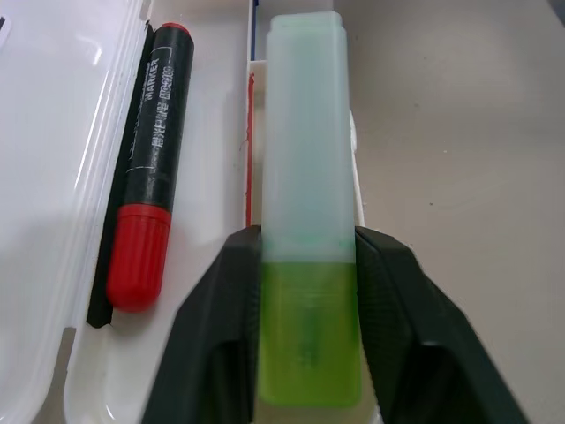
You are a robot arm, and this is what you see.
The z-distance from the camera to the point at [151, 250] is 111 millimeters.
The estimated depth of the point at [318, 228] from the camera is 93 millimeters.
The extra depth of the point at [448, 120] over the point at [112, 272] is 43 millimeters.
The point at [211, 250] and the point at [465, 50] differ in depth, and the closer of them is the point at [211, 250].
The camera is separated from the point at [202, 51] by 170 millimeters.
